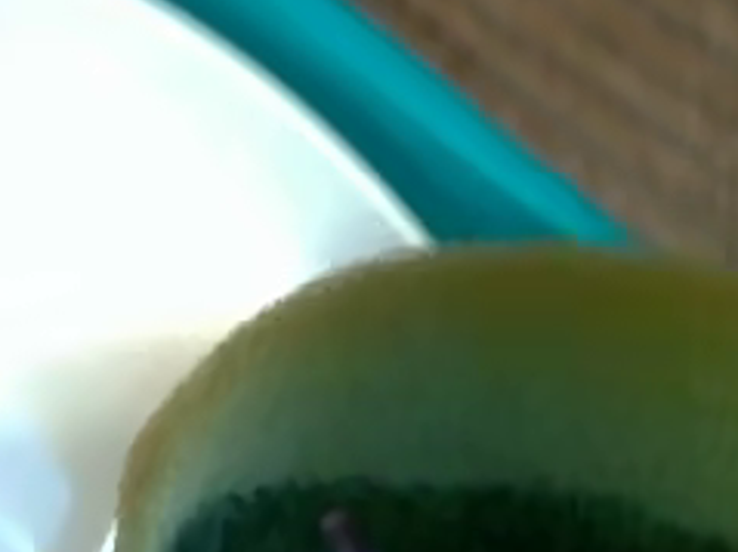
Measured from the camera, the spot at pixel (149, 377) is 114 mm away.
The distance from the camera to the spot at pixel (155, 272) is 115 mm.
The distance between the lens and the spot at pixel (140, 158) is 114 mm.
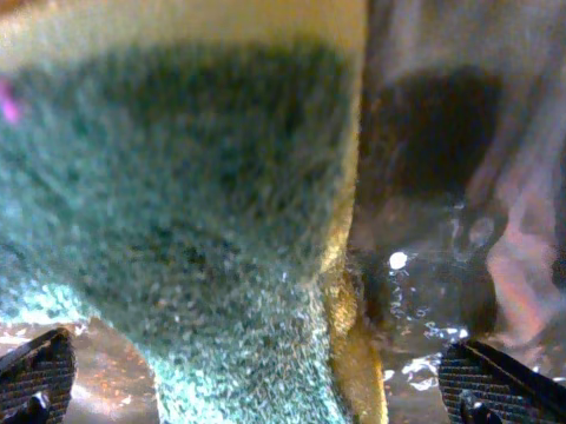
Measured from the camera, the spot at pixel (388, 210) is 71 mm away.
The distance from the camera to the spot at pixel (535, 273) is 81 mm.
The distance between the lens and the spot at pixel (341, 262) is 79 mm.
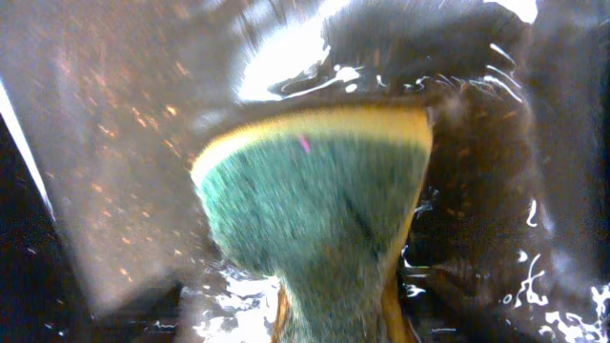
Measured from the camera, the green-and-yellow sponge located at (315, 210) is 75 mm away.
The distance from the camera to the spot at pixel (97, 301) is 122 mm.
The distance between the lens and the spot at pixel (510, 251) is 85 mm.
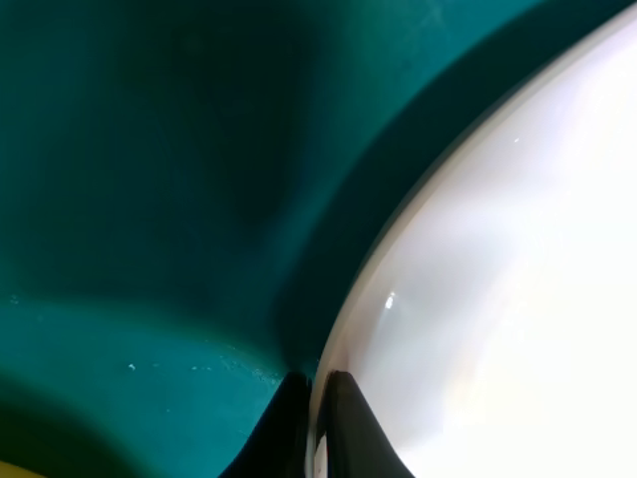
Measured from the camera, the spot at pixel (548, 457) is 118 mm away.
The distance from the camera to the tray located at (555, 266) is 95 mm.
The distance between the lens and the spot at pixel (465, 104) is 80 mm.
